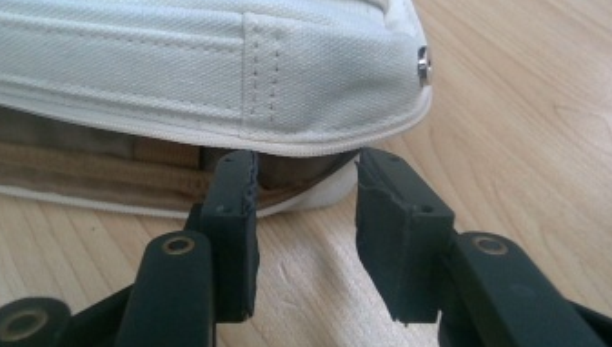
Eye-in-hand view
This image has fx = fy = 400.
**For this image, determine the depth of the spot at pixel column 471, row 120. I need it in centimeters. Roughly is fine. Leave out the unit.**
17

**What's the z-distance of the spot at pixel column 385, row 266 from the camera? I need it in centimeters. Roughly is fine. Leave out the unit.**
8

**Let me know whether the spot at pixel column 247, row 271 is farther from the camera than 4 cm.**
Yep.

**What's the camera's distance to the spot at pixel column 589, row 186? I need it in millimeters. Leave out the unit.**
160

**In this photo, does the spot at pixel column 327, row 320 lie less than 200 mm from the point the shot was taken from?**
Yep.

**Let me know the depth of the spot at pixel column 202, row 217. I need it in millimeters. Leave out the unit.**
72

